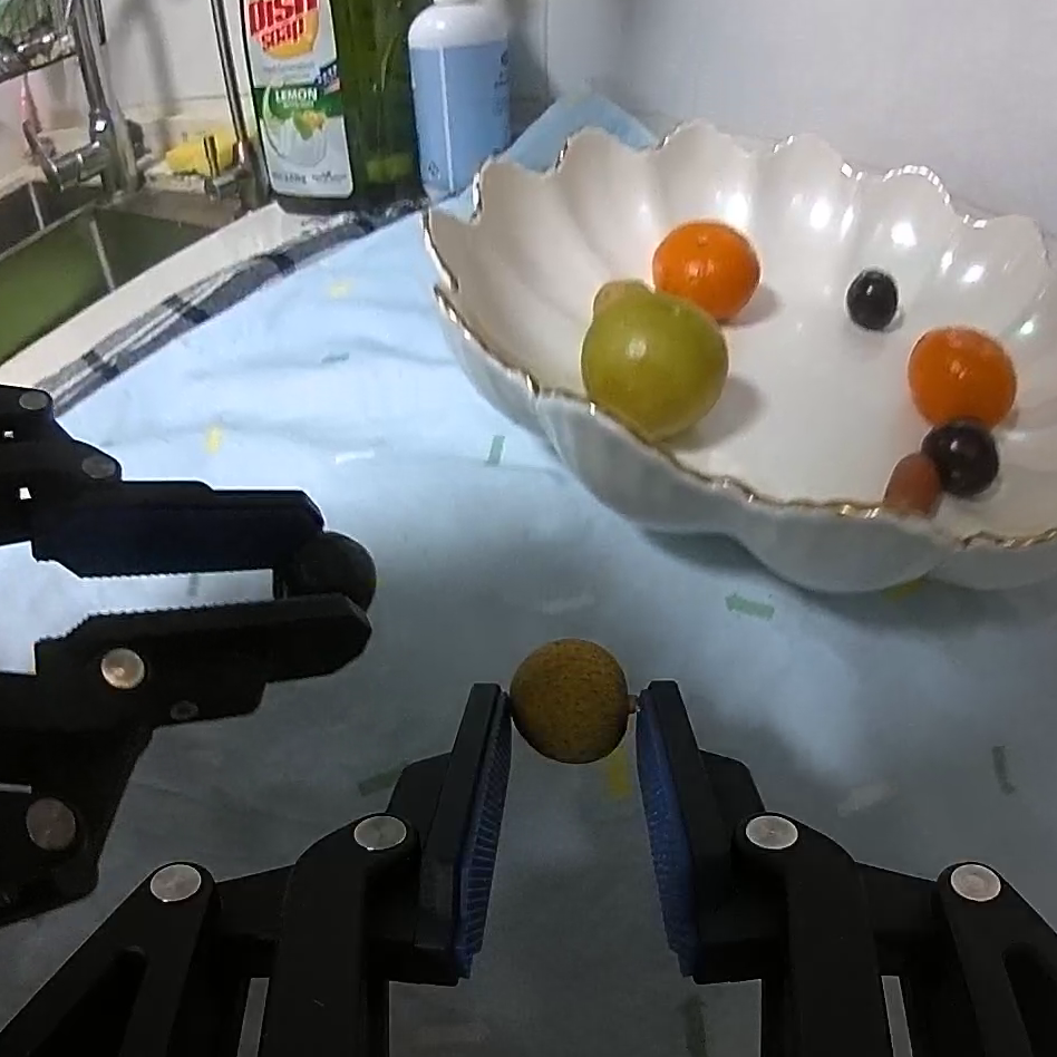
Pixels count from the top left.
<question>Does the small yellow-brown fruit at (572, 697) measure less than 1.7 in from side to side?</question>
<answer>yes</answer>
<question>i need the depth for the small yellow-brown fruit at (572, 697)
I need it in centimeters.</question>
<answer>approx. 11.5 cm</answer>
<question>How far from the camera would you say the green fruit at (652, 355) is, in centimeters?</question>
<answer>approx. 20.3 cm</answer>
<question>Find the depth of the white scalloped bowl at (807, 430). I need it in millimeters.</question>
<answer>approx. 239 mm</answer>
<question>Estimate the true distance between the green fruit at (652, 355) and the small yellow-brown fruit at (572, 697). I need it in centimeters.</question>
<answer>approx. 12.1 cm</answer>
